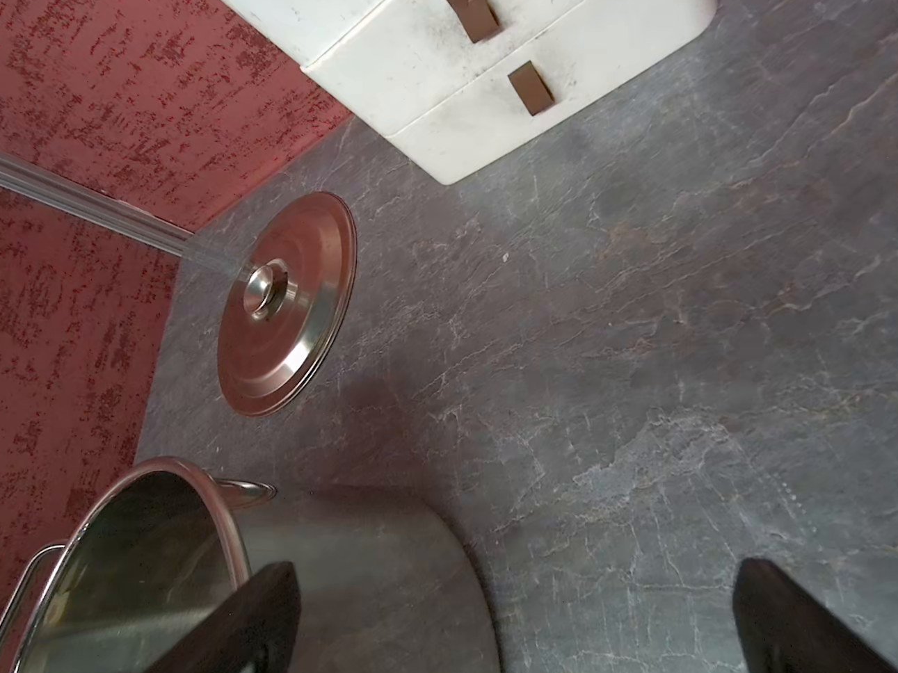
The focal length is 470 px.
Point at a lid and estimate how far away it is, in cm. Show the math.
Location: (288, 299)
Opposite edges: (235, 408), (340, 199)
Span in pixels = √((340 − 235)² + (408 − 199)²) = 234 px
True span ≈ 26.0 cm
Distance from the camera = focal length × true span / span in pixels = 470 × 26.0 / 234 = 52.2 cm
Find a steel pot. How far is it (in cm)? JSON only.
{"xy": [394, 664], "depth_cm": 22.2}
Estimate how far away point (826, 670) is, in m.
0.068
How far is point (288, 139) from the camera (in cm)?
67.7
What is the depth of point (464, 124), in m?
0.389
